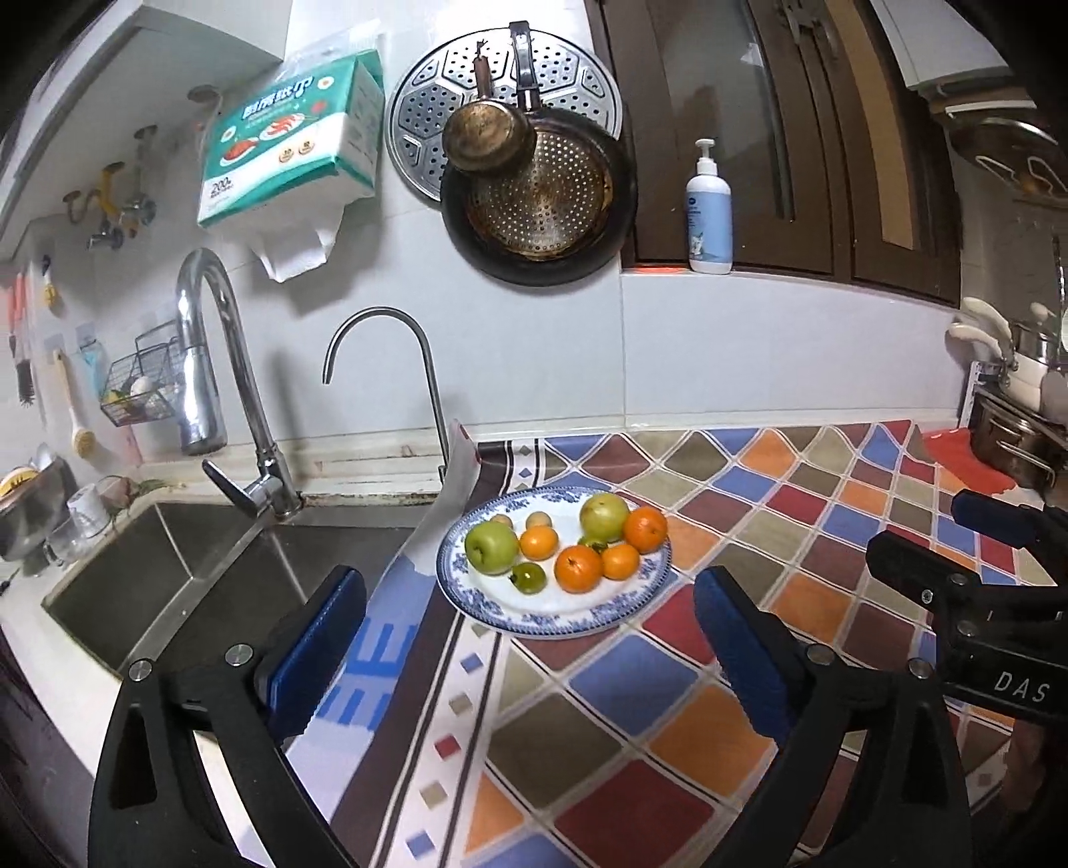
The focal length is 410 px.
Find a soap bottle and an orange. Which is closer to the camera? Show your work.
Soap bottle: at (709, 227), depth ≈ 42.5 cm
Orange: at (576, 571), depth ≈ 32.4 cm
Compare the depths: 32.4 < 42.5
Answer: orange
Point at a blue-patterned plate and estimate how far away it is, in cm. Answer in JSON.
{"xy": [554, 613], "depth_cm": 31.2}
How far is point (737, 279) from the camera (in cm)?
44.4
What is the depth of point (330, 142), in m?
0.298
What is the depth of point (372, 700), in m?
0.258
